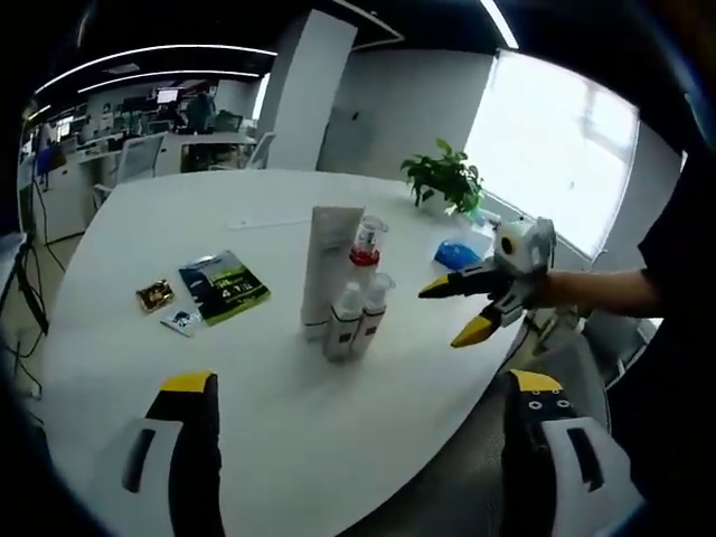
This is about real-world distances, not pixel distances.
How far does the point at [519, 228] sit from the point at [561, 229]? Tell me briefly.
2.277 metres
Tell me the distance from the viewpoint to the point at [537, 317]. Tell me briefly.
It's roughly 1.953 metres from the lens.
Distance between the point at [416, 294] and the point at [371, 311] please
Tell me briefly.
It comes to 0.235 metres.
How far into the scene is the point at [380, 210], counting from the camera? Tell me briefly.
Roughly 0.889 metres from the viewpoint.
